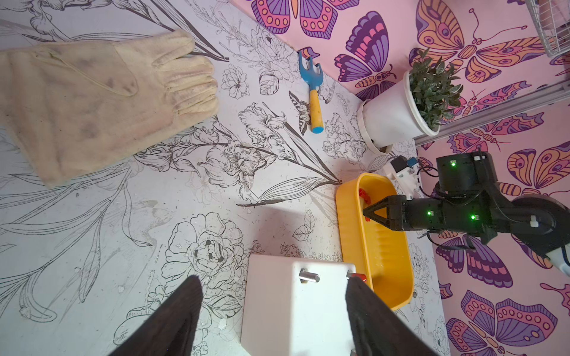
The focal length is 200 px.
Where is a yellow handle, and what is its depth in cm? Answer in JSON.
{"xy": [317, 128], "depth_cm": 43.5}
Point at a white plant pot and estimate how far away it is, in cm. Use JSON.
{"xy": [390, 120], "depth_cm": 51.2}
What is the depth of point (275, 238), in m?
0.336
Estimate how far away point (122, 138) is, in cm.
24.1
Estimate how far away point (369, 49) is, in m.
0.510
